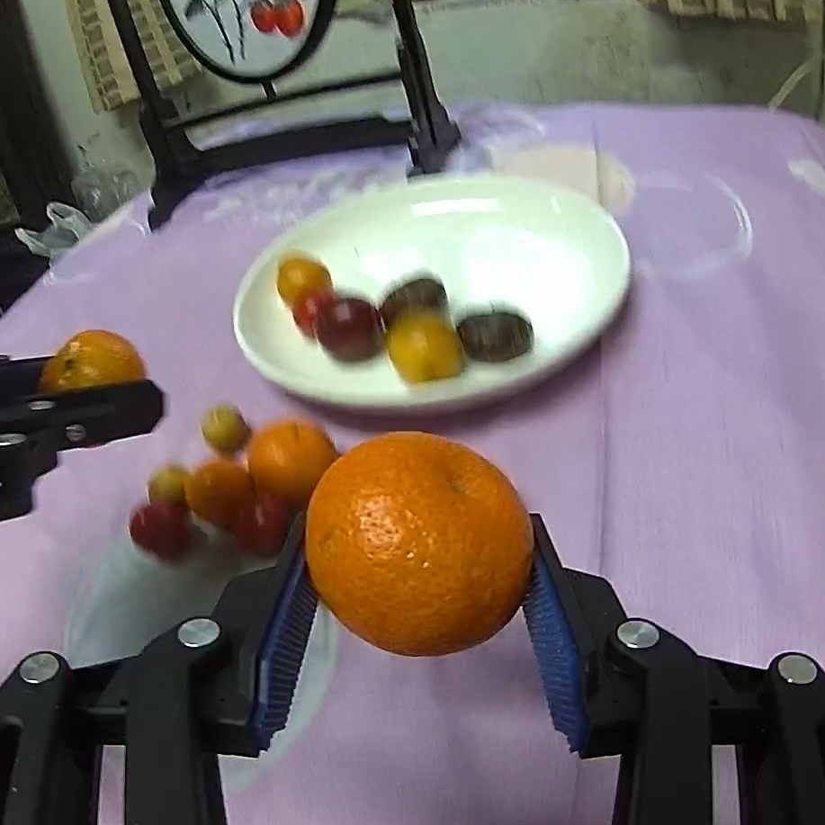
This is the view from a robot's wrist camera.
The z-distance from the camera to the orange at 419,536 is 9.2 centimeters.
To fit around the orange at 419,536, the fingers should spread 4.2 centimeters.
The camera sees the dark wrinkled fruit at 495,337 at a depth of 29.1 centimeters.
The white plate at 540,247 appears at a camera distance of 38.1 centimeters.
